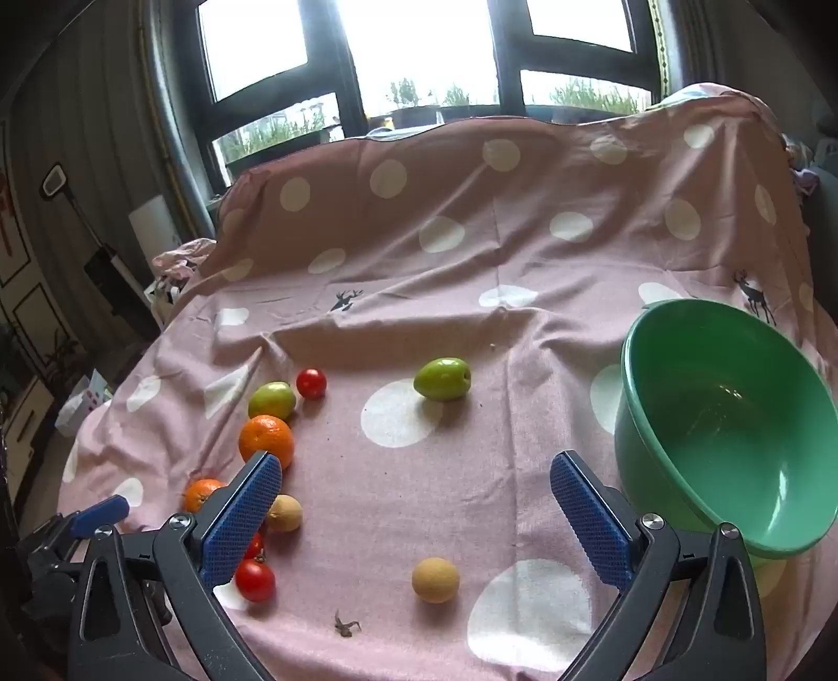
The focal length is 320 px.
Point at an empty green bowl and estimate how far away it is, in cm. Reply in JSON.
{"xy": [644, 367], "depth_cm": 20.0}
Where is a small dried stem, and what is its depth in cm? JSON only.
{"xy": [346, 627], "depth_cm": 13.5}
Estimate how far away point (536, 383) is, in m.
0.222
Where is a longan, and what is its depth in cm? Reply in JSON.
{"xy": [435, 579], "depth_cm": 13.9}
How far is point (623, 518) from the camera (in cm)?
6.7
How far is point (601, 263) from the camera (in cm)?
37.4
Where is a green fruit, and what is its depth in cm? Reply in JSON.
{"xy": [443, 379], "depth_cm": 24.7}
